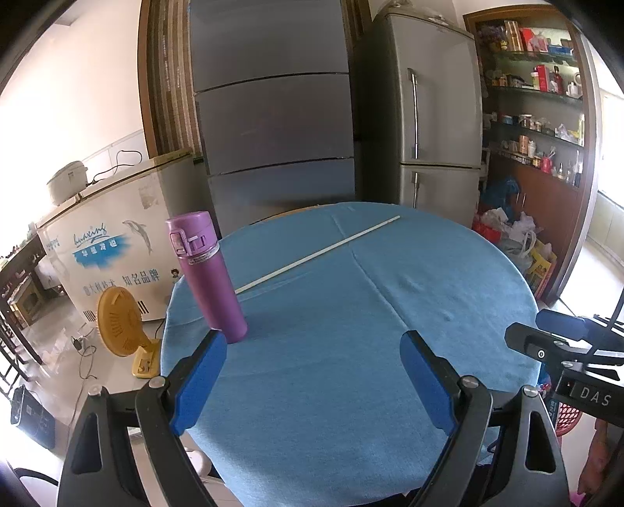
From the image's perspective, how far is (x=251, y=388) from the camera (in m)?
0.295

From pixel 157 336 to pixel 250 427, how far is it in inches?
46.68

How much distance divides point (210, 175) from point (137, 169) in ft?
1.161

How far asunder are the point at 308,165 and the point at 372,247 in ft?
1.448

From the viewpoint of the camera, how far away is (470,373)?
0.268 metres

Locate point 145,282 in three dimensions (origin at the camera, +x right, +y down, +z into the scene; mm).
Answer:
(-848, 79, 1017)

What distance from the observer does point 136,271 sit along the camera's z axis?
973 millimetres

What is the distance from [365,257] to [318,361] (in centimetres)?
29.2

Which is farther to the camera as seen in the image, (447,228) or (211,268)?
(447,228)

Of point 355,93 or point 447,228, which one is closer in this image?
point 447,228

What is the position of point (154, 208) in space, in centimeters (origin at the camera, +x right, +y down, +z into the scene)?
(-67.0, -25.0, 84.8)

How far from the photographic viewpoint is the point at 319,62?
23.93 inches

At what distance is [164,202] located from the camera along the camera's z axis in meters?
0.847

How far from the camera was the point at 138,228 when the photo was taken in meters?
0.873

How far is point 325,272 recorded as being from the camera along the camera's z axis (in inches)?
20.14

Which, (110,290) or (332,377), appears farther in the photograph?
(110,290)

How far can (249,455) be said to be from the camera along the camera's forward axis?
0.695 ft

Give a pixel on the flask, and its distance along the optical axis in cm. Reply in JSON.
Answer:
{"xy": [207, 273], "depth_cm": 29.2}
